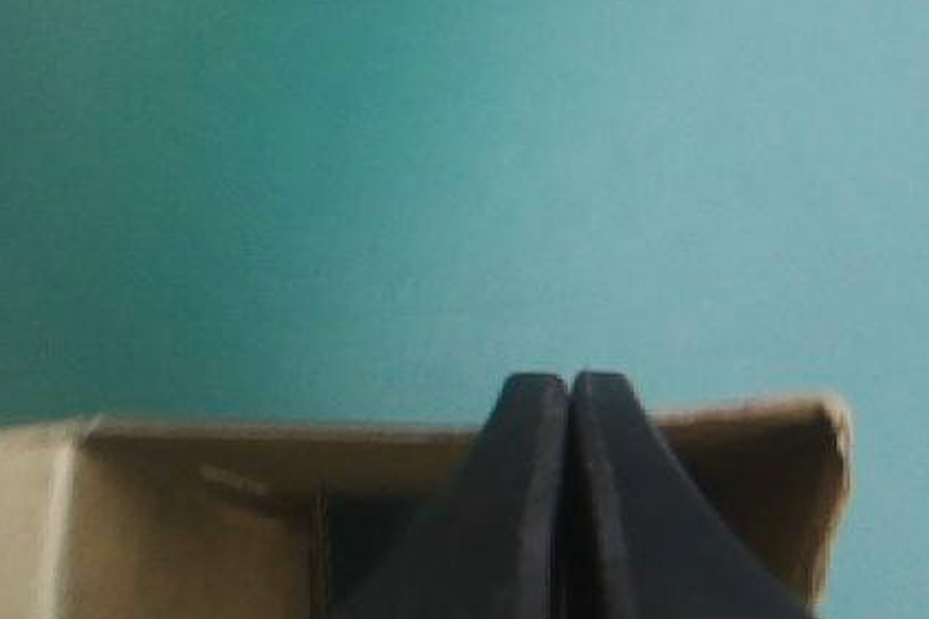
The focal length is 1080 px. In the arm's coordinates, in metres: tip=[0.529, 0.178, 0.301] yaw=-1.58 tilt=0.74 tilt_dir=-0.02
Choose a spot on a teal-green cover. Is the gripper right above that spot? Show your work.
Teal-green cover: at (340, 51)
Going straight down, the gripper lands at: (546, 540)
Offset right in the image: about -0.070 m
Offset up in the image: about 0.150 m
Image right, in the arm's axes = (cos(yaw), sin(yaw)) = (cos(-1.58), sin(-1.58)) = (-0.009, -1.000)
Image up, in the arm's axes = (-sin(yaw), cos(yaw)) = (1.000, -0.009)
Move = offset right * image right + offset up * image up = -0.070 * (-0.009, -1.000) + 0.150 * (1.000, -0.009) = (0.151, 0.069) m
Target = tip + move = (0.529, 0.178) + (0.151, 0.069) = (0.680, 0.247) m
Distance to move = sqrt(0.151^2 + 0.069^2) = 0.166 m
Lined up (within 0.02 m)? 0.166 >= 0.02, so no
